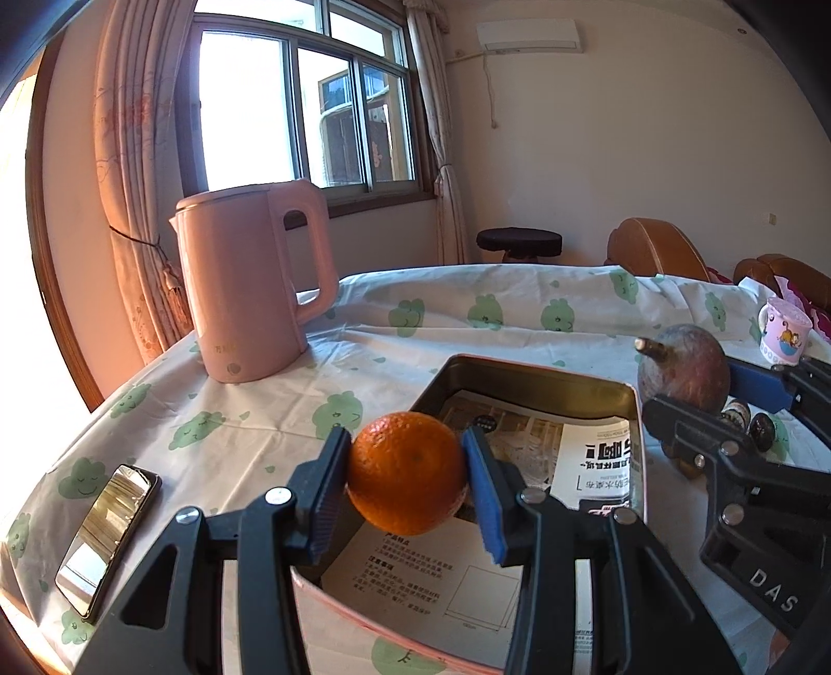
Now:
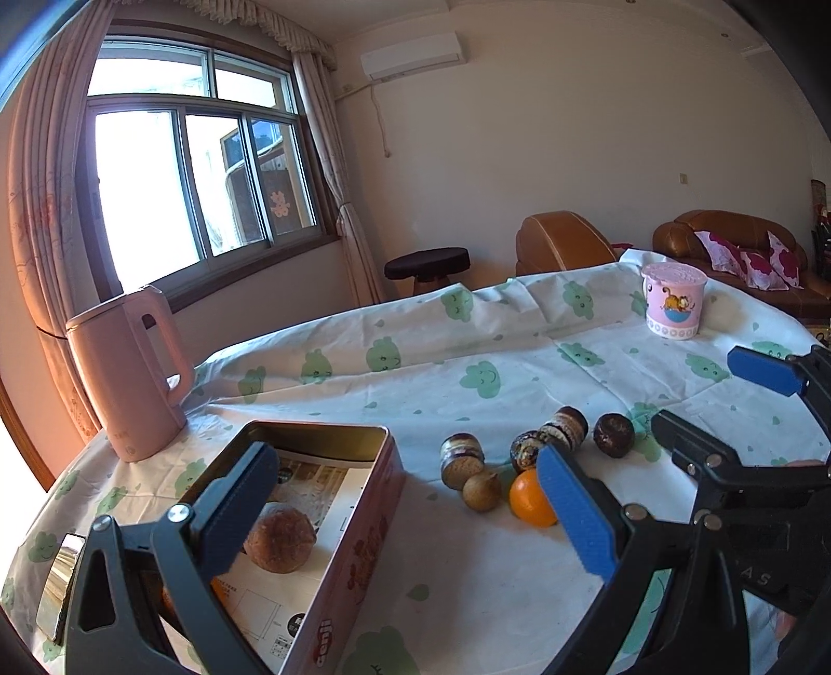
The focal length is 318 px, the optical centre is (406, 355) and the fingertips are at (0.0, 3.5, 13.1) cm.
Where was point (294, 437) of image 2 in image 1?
[505, 382]
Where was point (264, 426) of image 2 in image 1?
[472, 362]
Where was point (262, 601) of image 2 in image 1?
[498, 579]
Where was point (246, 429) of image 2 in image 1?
[449, 362]
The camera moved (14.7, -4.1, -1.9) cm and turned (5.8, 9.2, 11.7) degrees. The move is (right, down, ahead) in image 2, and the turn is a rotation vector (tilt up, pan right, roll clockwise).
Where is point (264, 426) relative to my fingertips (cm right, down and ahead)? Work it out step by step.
Same point in image 1: (472, 362)
Lens distortion: too large to triangulate
Depth by eye: about 27.2 cm
Right of the camera: about -13.3 cm
Down from the camera: about 6.6 cm
From the fingertips = (right, down, depth) - fingertips = (-13.3, 6.6, 27.2) - (0.0, 3.5, 13.1) = (-13.3, 3.1, 14.1) cm
Between the fingers? no
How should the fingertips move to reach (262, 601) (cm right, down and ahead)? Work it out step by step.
Same point in image 1: (498, 579)
Lens distortion: too large to triangulate
Depth by eye: about 14.6 cm
Right of the camera: about -9.5 cm
Down from the camera: about 16.2 cm
From the fingertips = (right, down, depth) - fingertips = (-9.5, 16.2, 14.6) - (0.0, 3.5, 13.1) = (-9.5, 12.7, 1.5) cm
Between the fingers? no
